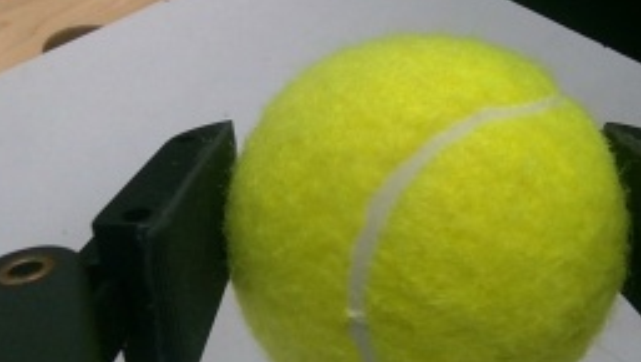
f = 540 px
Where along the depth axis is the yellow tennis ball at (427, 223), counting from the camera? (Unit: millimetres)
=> 74 mm
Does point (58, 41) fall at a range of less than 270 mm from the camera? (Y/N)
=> N
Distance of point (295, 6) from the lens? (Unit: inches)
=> 15.2 in
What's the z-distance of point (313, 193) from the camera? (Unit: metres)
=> 0.081 m
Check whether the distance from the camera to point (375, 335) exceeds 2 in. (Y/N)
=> Y
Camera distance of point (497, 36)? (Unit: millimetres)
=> 389 mm
